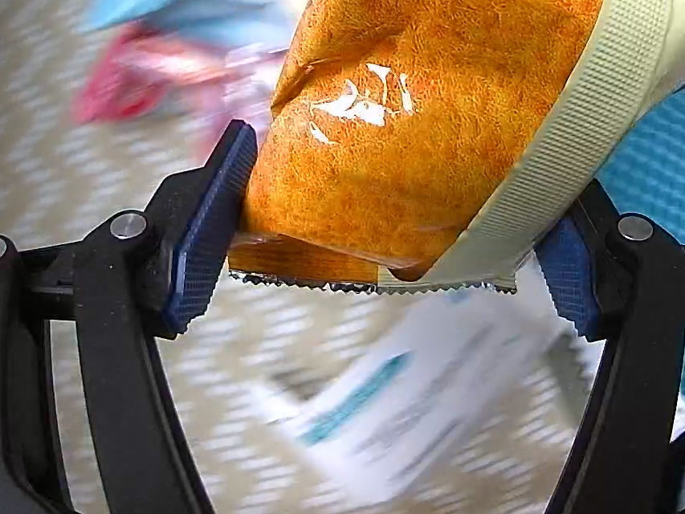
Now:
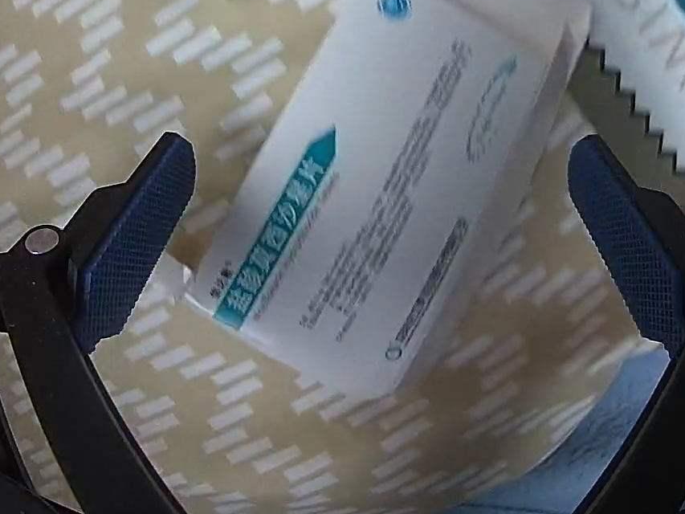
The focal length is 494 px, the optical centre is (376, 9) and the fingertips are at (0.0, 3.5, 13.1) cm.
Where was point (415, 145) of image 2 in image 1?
[450, 370]
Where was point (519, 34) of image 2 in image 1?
[526, 320]
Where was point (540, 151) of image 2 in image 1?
[515, 387]
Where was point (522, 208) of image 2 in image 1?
[493, 417]
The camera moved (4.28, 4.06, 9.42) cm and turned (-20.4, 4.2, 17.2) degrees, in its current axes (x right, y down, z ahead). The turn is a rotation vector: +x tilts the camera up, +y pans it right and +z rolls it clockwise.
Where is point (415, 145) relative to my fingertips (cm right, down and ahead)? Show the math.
In image 1: (450, 370)
Lens distortion: too large to triangulate
Estimated depth ≈ 12.1 cm
Right of the camera = (x − centre x) × depth ÷ focal length = (415 − 376) × 12.1 ÷ 494 = 1.0 cm
Down from the camera = (y − centre y) × depth ÷ focal length = (145 − 9) × 12.1 ÷ 494 = 3.3 cm
From the fingertips = (right, down, depth) − fingertips = (1.0, 3.3, 12.1) − (0.0, 3.5, 13.1) = (1.0, -0.2, -1.0) cm
Between the fingers? yes
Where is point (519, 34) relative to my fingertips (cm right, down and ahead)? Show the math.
In image 1: (526, 320)
Lens distortion: too large to triangulate
Estimated depth ≈ 14.9 cm
Right of the camera = (x − centre x) × depth ÷ focal length = (519 − 376) × 14.9 ÷ 494 = 4.3 cm
Down from the camera = (y − centre y) × depth ÷ focal length = (34 − 9) × 14.9 ÷ 494 = 0.8 cm
From the fingertips = (right, down, depth) − fingertips = (4.3, 0.8, 14.9) − (0.0, 3.5, 13.1) = (4.3, -2.7, 1.8) cm
Between the fingers? no
